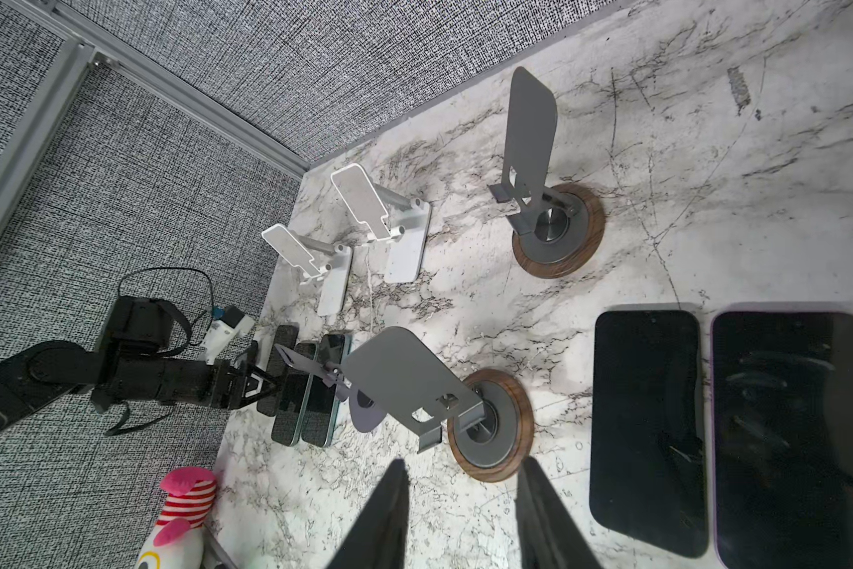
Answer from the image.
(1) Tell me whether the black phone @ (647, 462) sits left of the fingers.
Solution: nope
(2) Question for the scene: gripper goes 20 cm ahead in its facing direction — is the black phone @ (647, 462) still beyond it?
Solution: nope
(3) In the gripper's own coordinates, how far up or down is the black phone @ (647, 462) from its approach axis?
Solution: down 11.8 cm
